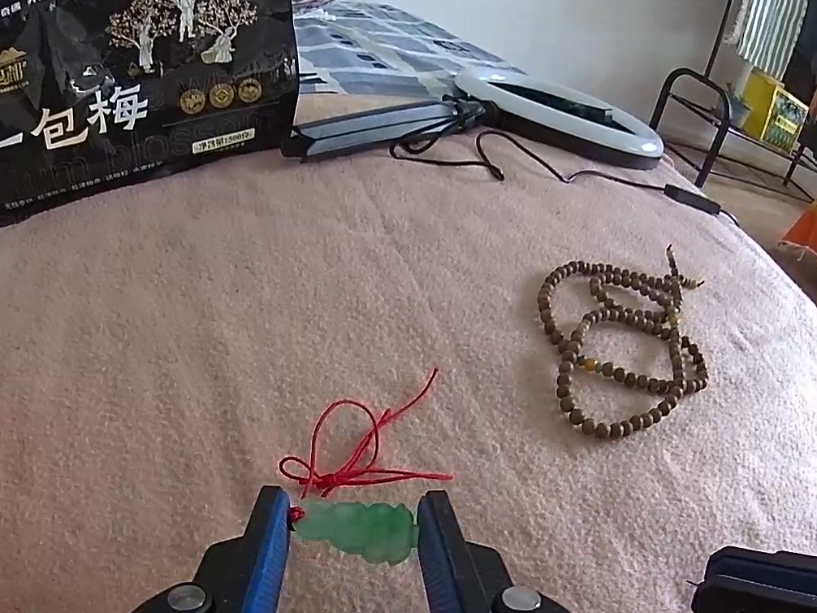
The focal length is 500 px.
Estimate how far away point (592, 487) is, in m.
0.171
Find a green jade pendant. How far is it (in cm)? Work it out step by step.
Pixel: (381, 532)
Edge pixels: (355, 555), (357, 503)
Size in the image = √((357 − 355)² + (555 − 503)²) = 52 px
Physical size ≈ 1.3 cm
Depth = focal length × physical size / size in the image = 500 × 1.3 / 52 = 12.5 cm
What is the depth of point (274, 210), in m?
0.274
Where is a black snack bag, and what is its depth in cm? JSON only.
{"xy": [79, 81], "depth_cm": 22.9}
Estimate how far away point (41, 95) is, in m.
0.219
